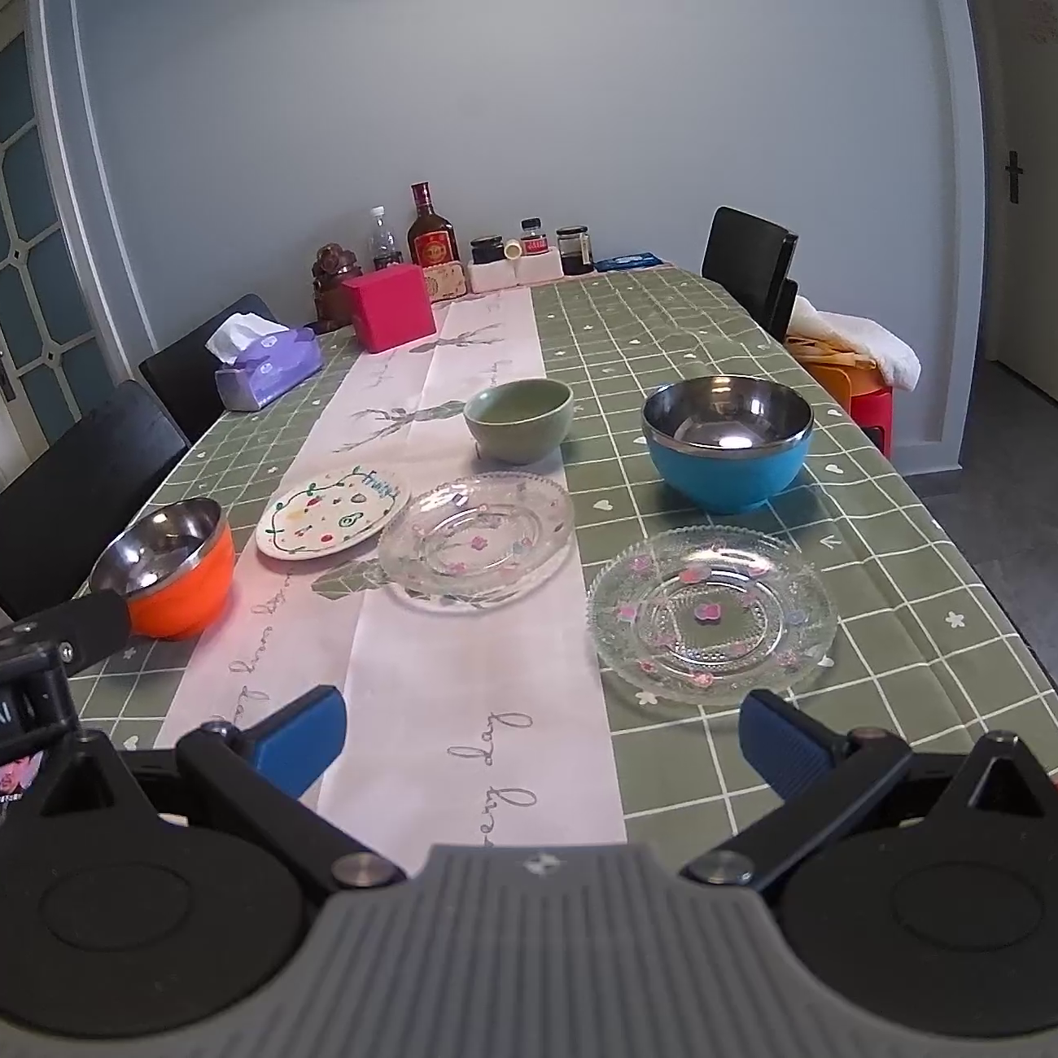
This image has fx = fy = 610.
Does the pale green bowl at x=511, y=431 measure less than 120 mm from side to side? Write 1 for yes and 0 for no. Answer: 1
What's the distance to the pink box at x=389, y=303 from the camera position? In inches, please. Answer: Roughly 36.0 in
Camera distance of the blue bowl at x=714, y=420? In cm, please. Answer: Roughly 46.8 cm
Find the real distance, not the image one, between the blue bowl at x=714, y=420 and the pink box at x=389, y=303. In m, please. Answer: Roughly 0.661 m
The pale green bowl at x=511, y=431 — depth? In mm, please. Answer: Roughly 508 mm
